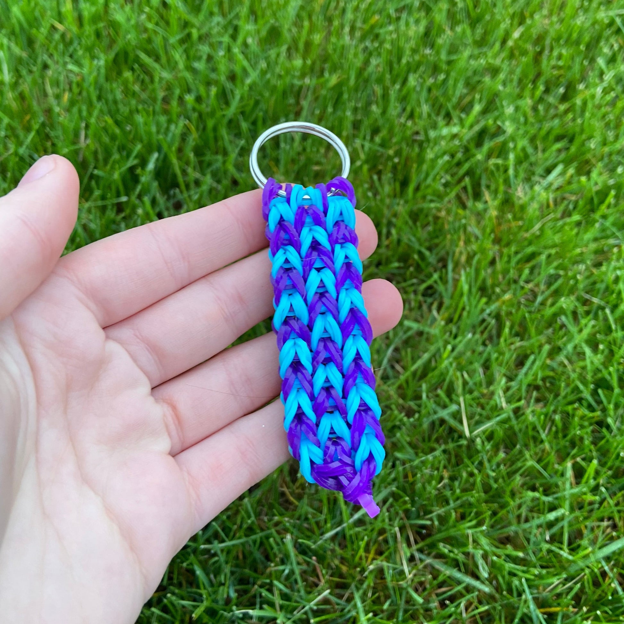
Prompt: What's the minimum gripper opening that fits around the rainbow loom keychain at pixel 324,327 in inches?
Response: Approx. 1.0 in

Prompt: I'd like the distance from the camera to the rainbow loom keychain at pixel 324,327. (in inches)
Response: Approx. 9.7 in

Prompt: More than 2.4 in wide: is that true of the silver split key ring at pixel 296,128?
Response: No

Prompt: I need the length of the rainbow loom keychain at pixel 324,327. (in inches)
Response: Approx. 4.1 in

